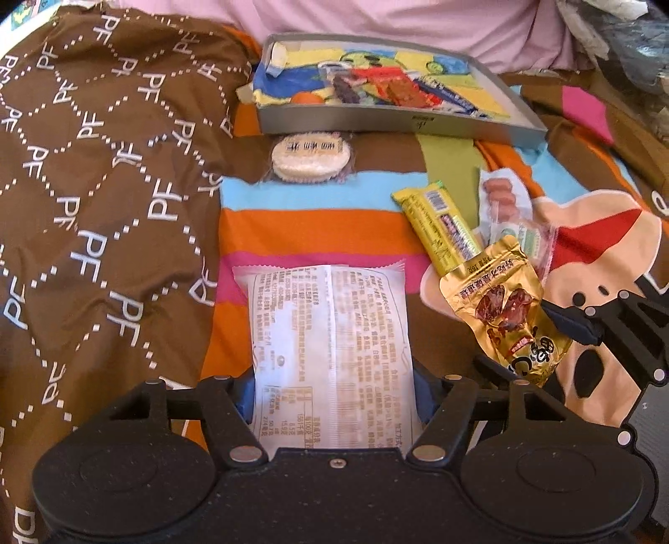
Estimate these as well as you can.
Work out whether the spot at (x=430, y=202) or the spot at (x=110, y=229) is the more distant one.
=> the spot at (x=430, y=202)
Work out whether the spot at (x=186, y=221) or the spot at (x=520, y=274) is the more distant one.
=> the spot at (x=186, y=221)
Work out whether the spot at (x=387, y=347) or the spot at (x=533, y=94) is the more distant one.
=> the spot at (x=533, y=94)
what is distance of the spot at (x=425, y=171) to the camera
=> about 11.3 inches
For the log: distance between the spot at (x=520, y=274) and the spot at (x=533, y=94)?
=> about 13.4 inches
